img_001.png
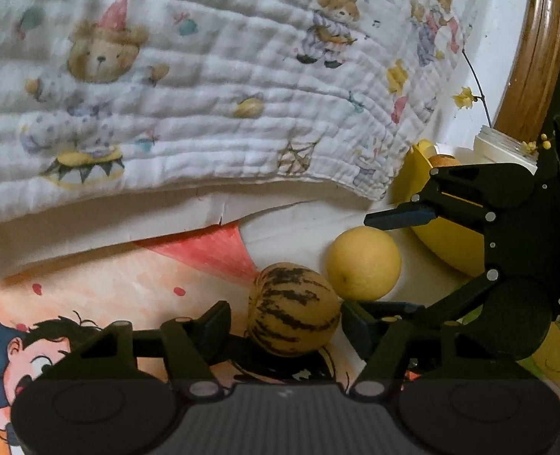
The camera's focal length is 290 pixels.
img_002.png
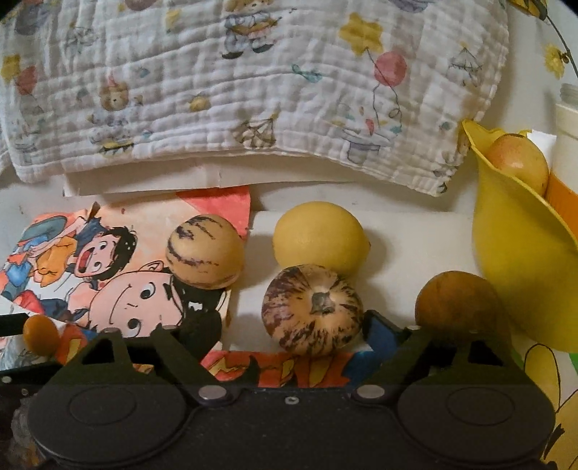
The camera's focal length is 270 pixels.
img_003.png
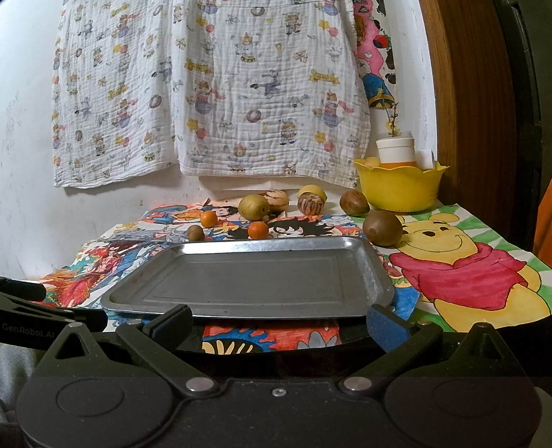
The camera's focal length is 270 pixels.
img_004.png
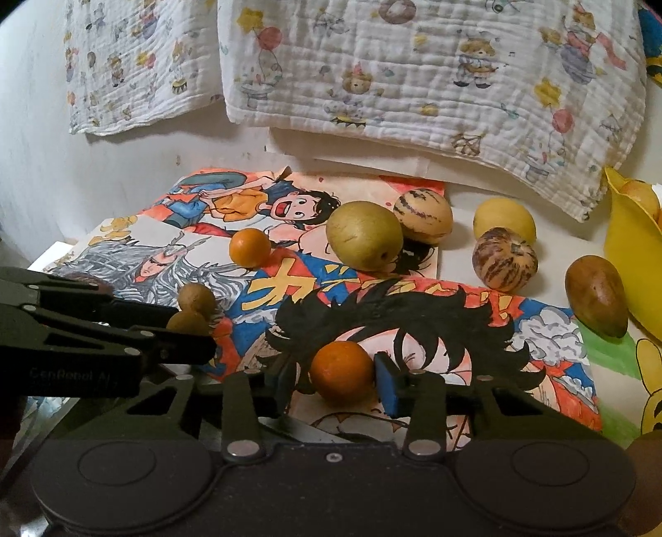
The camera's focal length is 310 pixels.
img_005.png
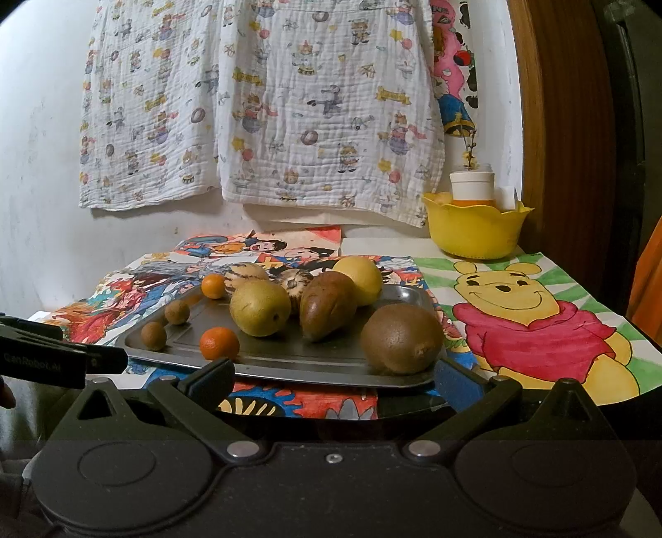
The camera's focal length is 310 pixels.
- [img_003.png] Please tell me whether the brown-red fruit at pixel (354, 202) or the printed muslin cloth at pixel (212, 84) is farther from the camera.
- The printed muslin cloth.
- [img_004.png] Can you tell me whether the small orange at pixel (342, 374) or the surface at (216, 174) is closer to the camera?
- The small orange at pixel (342, 374).
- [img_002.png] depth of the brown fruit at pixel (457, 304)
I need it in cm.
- Around 11.6cm.
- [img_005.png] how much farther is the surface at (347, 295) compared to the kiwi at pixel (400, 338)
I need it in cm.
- Around 8.6cm.
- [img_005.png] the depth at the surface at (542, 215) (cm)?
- Around 48.1cm.
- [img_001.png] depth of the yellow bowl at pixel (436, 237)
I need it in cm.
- Around 26.7cm.
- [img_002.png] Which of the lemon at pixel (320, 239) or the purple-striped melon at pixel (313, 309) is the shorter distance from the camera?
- The purple-striped melon.
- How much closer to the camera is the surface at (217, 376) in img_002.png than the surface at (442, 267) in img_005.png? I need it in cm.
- 34.8cm.
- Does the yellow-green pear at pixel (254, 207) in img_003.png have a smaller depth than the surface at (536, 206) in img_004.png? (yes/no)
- No.
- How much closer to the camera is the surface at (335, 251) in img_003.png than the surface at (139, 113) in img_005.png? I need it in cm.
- 22.1cm.
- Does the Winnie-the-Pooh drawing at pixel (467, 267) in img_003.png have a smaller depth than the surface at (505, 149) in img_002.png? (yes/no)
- No.
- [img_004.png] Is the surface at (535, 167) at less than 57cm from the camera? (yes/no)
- Yes.
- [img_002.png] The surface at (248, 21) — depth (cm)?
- Around 13.2cm.
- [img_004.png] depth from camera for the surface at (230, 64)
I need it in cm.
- Around 25.1cm.
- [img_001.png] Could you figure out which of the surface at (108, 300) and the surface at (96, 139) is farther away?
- The surface at (108, 300).
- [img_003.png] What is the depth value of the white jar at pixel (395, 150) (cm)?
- Around 49.1cm.
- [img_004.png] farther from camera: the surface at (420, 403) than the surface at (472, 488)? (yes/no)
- Yes.
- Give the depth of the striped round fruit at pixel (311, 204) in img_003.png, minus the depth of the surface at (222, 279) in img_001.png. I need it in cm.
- 34.5cm.
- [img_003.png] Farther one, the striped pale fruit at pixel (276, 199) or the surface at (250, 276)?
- The striped pale fruit at pixel (276, 199).
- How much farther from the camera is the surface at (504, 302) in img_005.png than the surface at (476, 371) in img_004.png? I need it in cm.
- 18.5cm.
